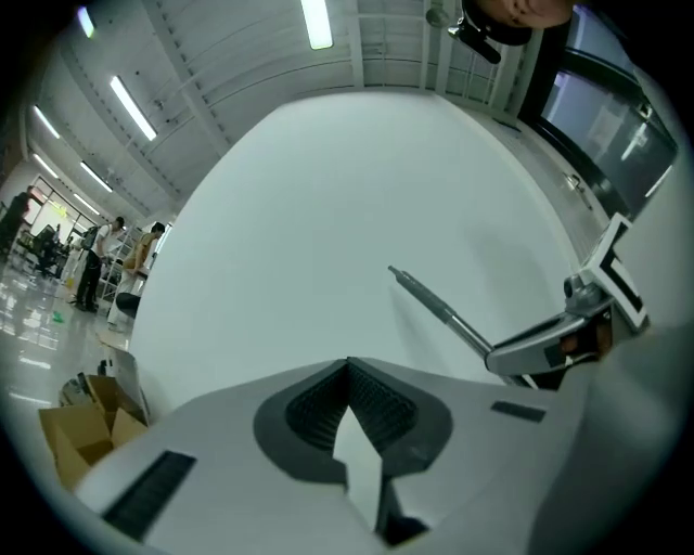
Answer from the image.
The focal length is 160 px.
which one closer to camera, the point at (482, 249) or the point at (377, 355)?
point at (377, 355)
which one closer to camera, the point at (369, 223) or the point at (305, 154)?
point at (369, 223)
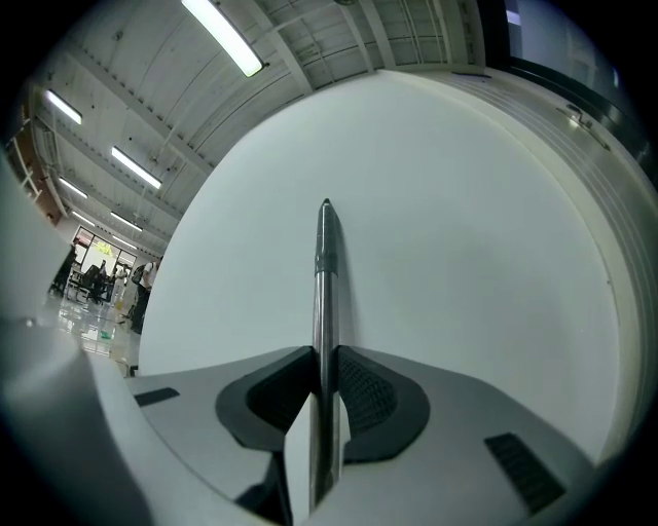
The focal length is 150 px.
which one closer to camera, the point at (191, 188) or the point at (205, 160)?
point at (205, 160)
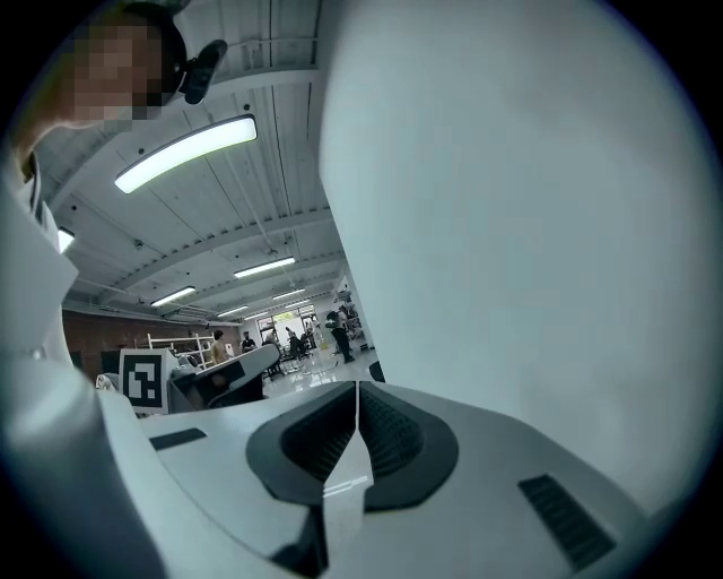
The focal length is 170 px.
which one closer to camera, the point at (419, 346) or the point at (280, 247)?
point at (419, 346)
